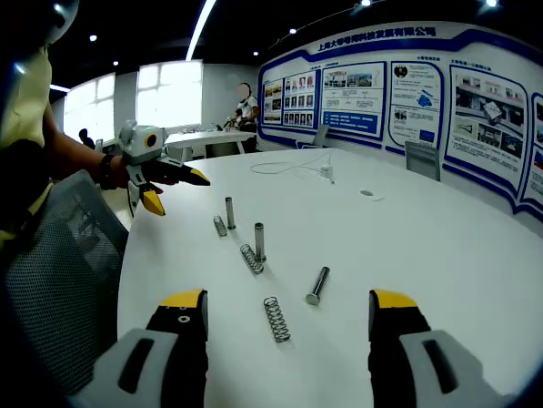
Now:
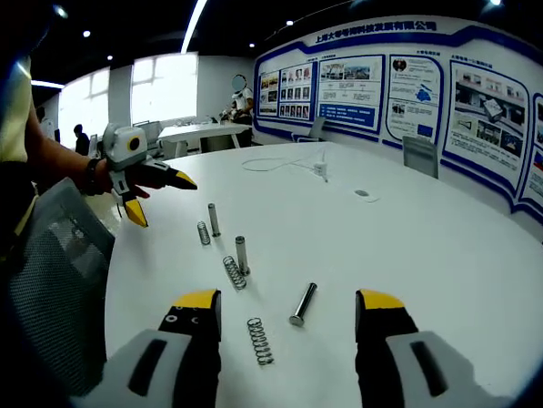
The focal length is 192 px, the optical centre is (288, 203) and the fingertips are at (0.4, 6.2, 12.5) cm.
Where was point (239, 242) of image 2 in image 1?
[258, 228]
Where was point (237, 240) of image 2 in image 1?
[257, 226]
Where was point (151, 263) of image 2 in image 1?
[165, 254]
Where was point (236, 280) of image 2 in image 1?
[254, 266]
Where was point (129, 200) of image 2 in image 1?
[146, 191]
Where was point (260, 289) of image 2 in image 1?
[276, 274]
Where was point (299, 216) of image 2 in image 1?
[309, 212]
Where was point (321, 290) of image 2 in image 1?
[332, 276]
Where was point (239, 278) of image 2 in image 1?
[256, 264]
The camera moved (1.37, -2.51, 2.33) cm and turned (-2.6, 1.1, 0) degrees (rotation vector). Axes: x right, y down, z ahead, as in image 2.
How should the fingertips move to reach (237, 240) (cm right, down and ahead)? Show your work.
In image 1: (257, 226)
Lens distortion: small
Without the rotation = (257, 226) rotated by (2.6, -1.1, 0) degrees = (253, 217)
Disparity in y = 217 - 240 = -23 px
Pixels from centre = 217 - 203 = 14 px
Depth = (focal length × move down - pixels from centre × move ahead) / disparity = (192 × (-2.51) - 14 × 2.33) / (-23) = (-481.92 - 32.62) / (-23) = -514.54 / (-23) = 22.4 cm
Right of the camera ≈ -6.2 cm
Down from the camera ≈ 4.5 cm
From the fingertips = (right, down, depth) - fingertips = (-6.2, 4.5, 22.4) - (0.4, 6.2, 12.5) = (-6.6, -1.7, 9.9) cm
Between the fingers? no
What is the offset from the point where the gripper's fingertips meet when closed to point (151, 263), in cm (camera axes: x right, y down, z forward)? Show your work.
In image 1: (165, 254)
Lens distortion: too large to triangulate
Estimated depth ≈ 22.9 cm
Right of the camera ≈ -21.0 cm
Down from the camera ≈ 9.2 cm
From the fingertips = (right, down, depth) - fingertips = (-21.0, 9.2, 22.9) - (0.4, 6.2, 12.5) = (-21.4, 3.0, 10.4) cm
Between the fingers? no
